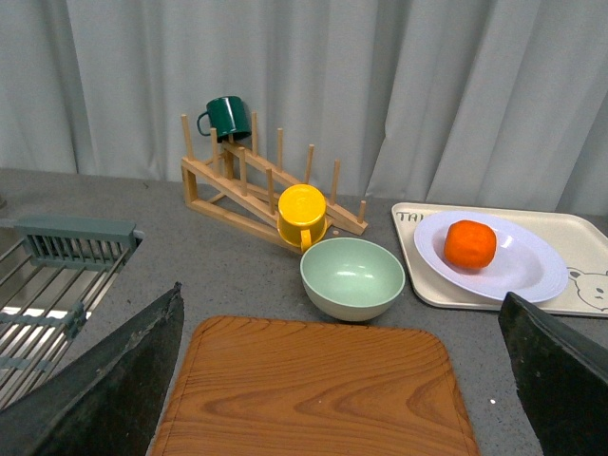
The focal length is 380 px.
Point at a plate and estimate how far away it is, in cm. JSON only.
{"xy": [526, 266], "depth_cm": 61.1}
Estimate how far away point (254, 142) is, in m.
0.702
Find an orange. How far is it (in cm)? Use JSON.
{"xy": [469, 247], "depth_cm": 55.3}
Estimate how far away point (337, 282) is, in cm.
53.9
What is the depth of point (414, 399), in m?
0.392
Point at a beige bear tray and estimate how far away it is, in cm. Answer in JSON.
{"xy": [581, 244], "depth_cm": 69.0}
